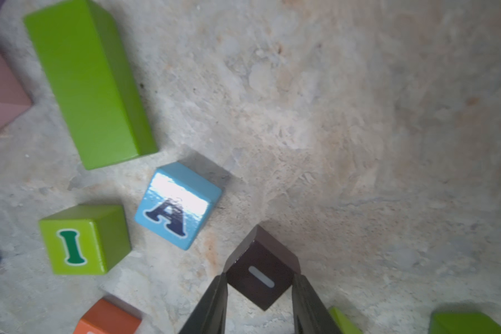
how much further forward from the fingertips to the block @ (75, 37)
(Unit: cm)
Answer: 3.3 cm
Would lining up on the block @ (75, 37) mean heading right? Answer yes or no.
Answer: no
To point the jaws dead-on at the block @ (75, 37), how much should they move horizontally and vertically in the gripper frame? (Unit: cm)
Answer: 8.0 cm left / 10.1 cm up
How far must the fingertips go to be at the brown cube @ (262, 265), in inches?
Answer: 0.5 in
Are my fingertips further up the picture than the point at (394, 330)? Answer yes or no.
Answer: yes
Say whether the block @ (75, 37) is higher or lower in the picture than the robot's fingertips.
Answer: higher
